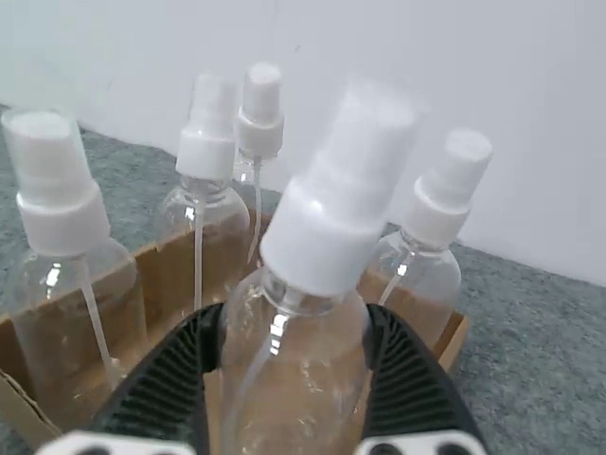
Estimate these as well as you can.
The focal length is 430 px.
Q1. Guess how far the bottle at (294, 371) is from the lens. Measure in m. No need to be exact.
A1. 0.11 meters.

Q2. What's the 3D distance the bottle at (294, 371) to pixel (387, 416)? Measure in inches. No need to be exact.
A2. 1 inch.

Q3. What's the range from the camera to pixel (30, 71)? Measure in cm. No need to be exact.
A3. 54 centimeters.

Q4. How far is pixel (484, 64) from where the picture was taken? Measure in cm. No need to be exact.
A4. 39 centimeters.

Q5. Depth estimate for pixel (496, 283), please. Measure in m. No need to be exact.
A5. 0.44 meters.

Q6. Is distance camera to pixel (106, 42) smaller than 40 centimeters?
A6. No.

